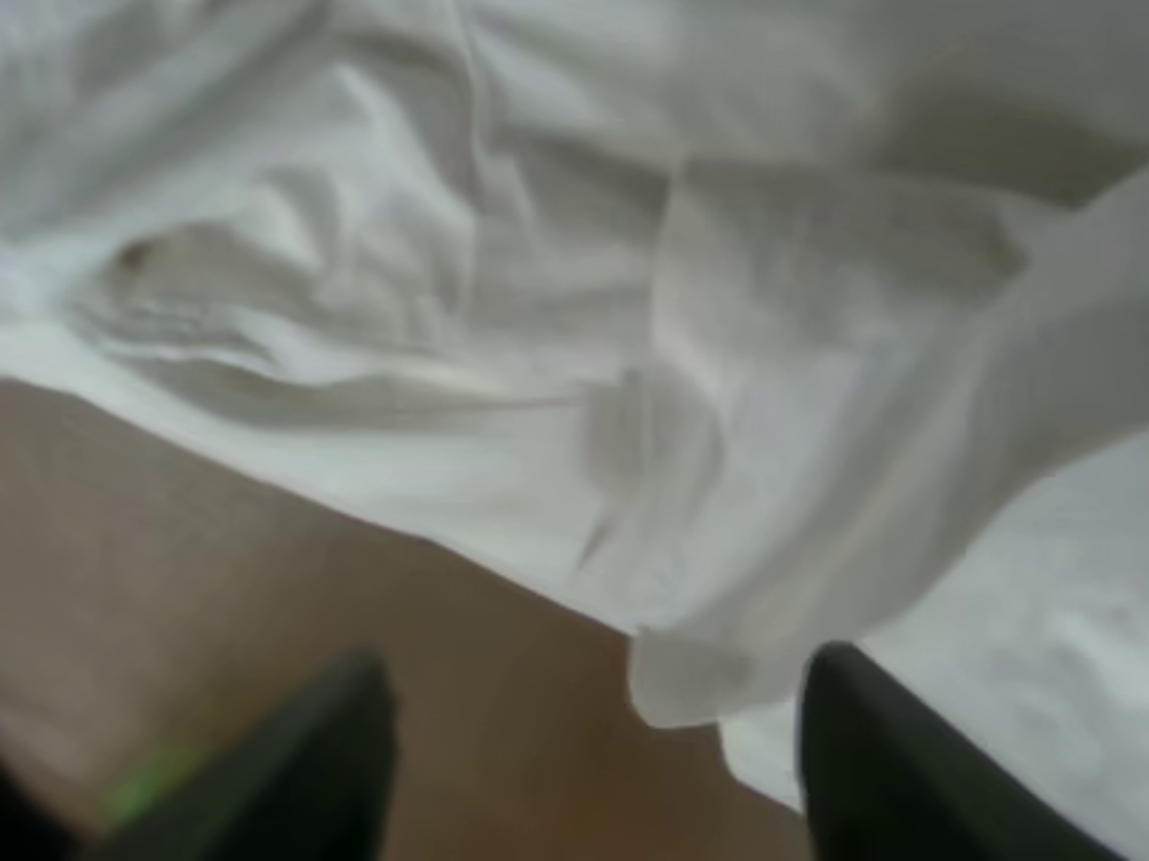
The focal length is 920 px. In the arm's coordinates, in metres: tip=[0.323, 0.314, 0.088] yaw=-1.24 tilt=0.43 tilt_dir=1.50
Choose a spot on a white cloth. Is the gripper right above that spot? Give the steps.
White cloth: pixel (851, 80)
Where the gripper would land: (741, 480)
Offset right in the picture ≈ 0.009 m
Offset up in the picture ≈ 0.061 m
Picture right, in the arm's axes = (cos(yaw), sin(yaw)) = (cos(-1.24), sin(-1.24)) = (0.325, -0.946)
Picture up, in the arm's axes = (-sin(yaw), cos(yaw)) = (0.946, 0.325)
Move = offset right * picture right + offset up * picture up = 0.009 * (0.325, -0.946) + 0.061 * (0.946, 0.325) = (0.061, 0.011) m
Goal = tip + move = (0.323, 0.314) + (0.061, 0.011) = (0.384, 0.325) m
Distance to move = sqrt(0.061^2 + 0.011^2) = 0.062 m
Lined up (within 0.02 m)? 0.062 >= 0.02, so no
